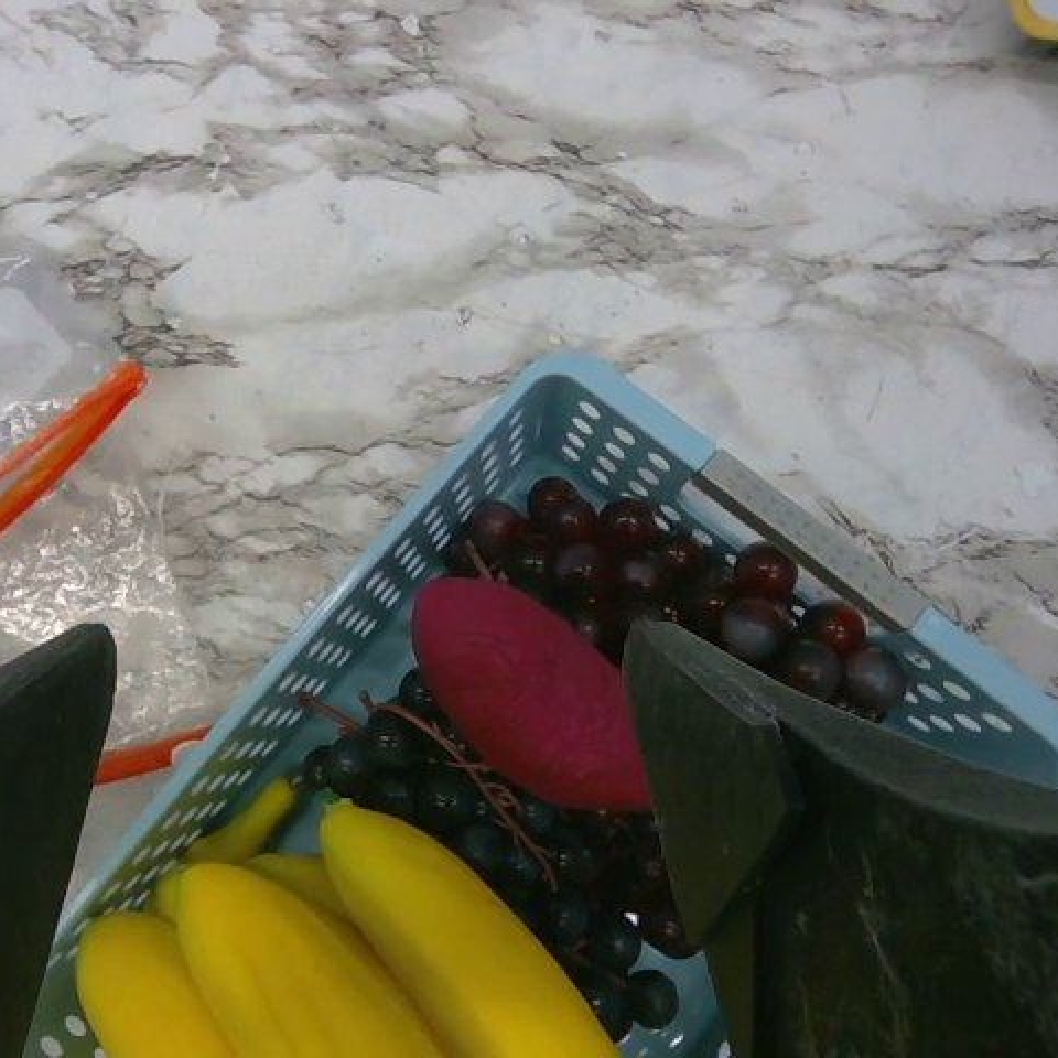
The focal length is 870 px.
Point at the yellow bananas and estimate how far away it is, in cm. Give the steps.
Pixel: (404, 926)
Edge pixels: (401, 984), (507, 909)
Apparent size = √((507 - 401)² + (984 - 909)²) = 130 px
Physical size ≈ 3.3 cm
Depth = focal length · physical size / apparent size = 870 · 3.3 / 130 = 22.1 cm
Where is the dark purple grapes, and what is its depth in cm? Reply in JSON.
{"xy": [624, 552], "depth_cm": 30.7}
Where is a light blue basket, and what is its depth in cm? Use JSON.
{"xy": [580, 428], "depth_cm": 31.6}
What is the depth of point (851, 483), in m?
0.355
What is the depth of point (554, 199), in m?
0.389
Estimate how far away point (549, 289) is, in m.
0.381
